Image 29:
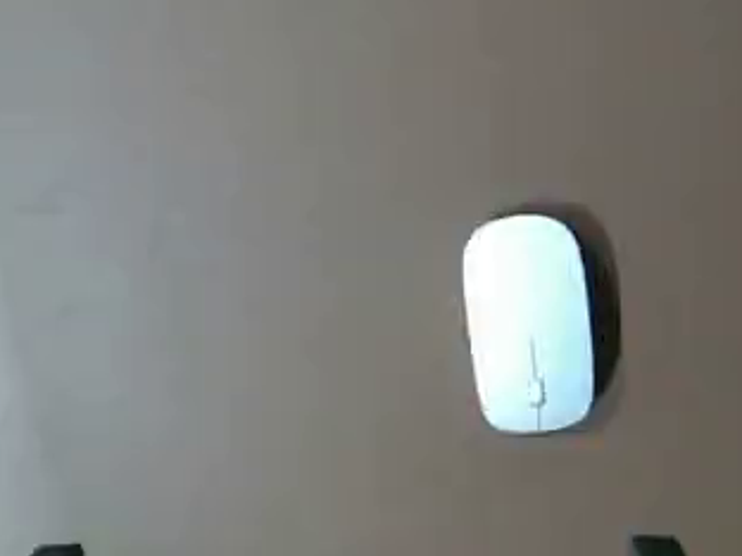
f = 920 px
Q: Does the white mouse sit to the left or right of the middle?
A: right
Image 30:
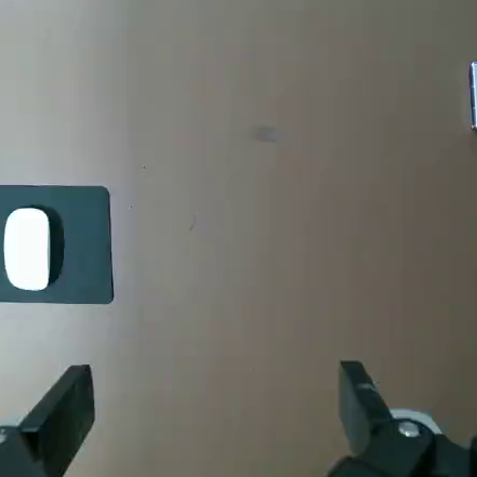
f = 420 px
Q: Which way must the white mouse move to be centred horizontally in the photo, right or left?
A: right
